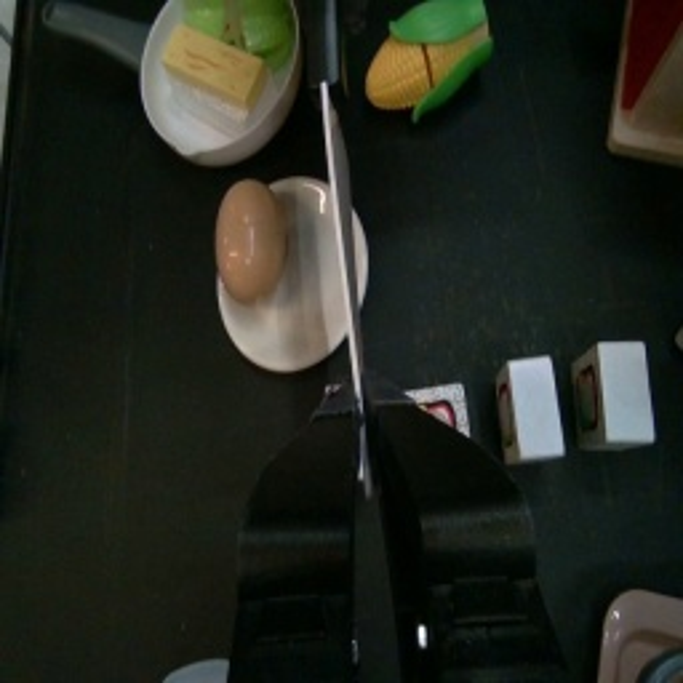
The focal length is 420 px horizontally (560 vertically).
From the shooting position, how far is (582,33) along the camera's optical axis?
0.987ft

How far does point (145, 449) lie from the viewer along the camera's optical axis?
11.60 inches

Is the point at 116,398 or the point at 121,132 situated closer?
the point at 116,398

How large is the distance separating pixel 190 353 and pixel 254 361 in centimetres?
5.5

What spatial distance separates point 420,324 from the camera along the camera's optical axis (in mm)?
277

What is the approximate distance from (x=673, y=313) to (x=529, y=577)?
0.25 m

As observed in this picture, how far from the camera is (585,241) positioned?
10.56 inches

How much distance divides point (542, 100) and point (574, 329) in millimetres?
129

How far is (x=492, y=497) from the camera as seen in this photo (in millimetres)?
75

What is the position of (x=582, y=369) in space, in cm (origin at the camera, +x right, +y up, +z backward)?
(13.6, -1.1, -23.5)

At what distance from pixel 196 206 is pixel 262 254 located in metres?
0.10

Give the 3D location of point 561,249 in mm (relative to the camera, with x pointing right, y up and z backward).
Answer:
(143, 45, -270)

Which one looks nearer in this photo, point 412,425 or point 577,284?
point 412,425

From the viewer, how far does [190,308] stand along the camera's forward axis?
31.3cm

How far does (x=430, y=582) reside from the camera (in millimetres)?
72

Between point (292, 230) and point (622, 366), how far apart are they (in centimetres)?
21.5

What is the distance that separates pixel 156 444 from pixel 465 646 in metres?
0.27

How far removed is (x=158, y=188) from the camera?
34.6 cm

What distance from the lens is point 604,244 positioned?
0.27m

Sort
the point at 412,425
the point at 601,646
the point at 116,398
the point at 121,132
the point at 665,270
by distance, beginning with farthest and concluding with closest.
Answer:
the point at 121,132
the point at 116,398
the point at 665,270
the point at 601,646
the point at 412,425

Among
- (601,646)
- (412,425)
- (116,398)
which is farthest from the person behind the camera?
(116,398)

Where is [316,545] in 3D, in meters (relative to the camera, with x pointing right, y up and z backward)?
(-0.004, -0.026, -0.071)

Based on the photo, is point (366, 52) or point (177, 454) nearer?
point (177, 454)
